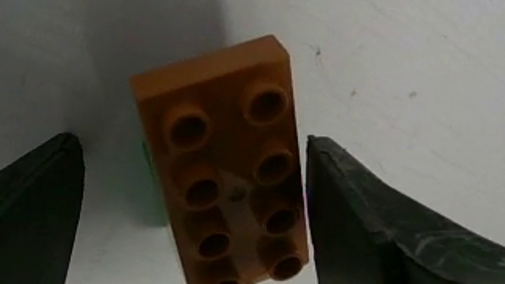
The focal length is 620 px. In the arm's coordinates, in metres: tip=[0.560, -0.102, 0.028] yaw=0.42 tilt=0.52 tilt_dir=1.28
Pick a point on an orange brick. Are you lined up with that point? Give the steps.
Orange brick: pixel (217, 112)
Where the gripper would land: (192, 148)
Offset right in the image ≈ -0.001 m
Offset up in the image ≈ 0.021 m
Image right, in the arm's axes = (cos(yaw), sin(yaw)) = (cos(0.42), sin(0.42)) = (0.913, 0.408)
Image up, in the arm's axes = (-sin(yaw), cos(yaw)) = (-0.408, 0.913)
Move = offset right · image right + offset up · image up = -0.001 · (0.913, 0.408) + 0.021 · (-0.408, 0.913) = (-0.009, 0.019) m
New position = tip + move = (0.560, -0.102) + (-0.009, 0.019) = (0.551, -0.083) m
Length of the move = √((-0.009)² + 0.019²) = 0.021 m
Lined up (within 0.02 m)? 0.021 ≥ 0.02, so no
